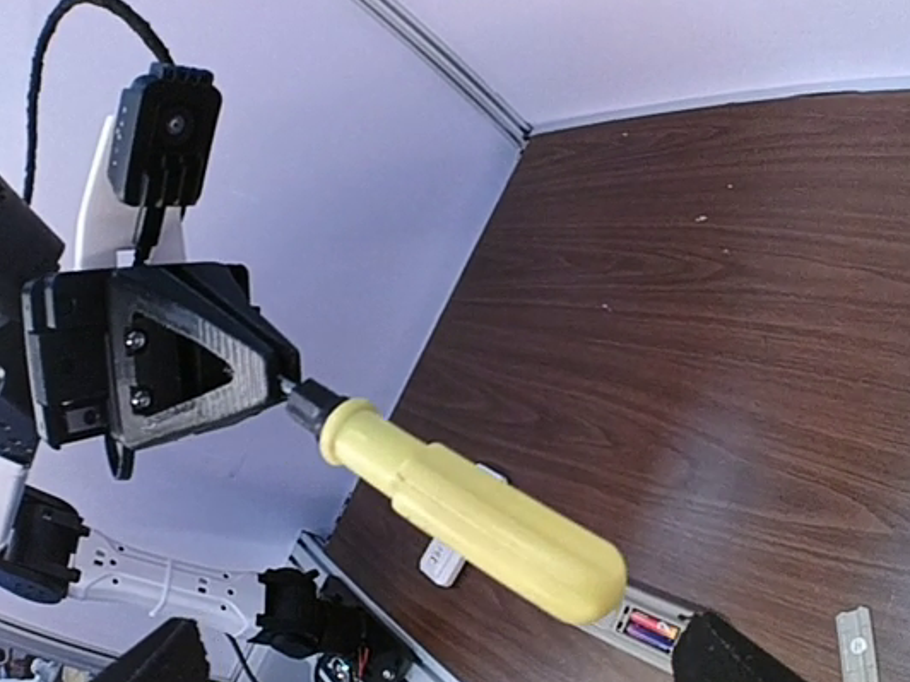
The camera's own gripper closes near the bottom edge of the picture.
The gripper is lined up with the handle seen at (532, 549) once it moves 19 mm to the right and 3 mm up.
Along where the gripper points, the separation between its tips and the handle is 25 mm.
